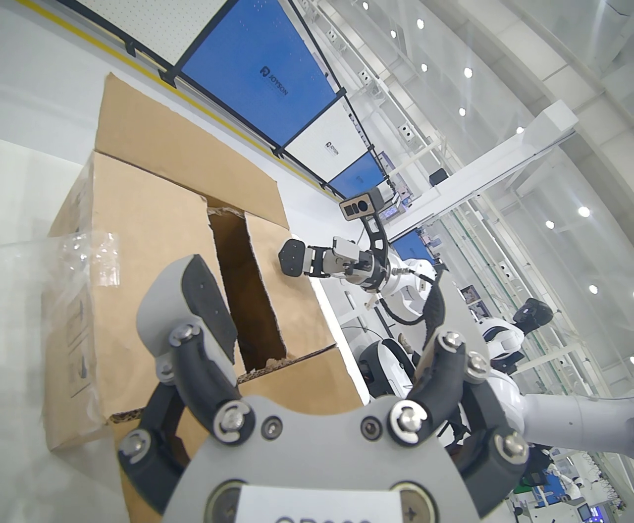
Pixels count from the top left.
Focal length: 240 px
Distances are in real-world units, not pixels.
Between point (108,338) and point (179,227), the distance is 0.13 metres.
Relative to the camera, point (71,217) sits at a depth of 0.21 metres.
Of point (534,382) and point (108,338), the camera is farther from point (534,382).
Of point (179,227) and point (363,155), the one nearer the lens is point (179,227).
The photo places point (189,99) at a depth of 2.00 metres.
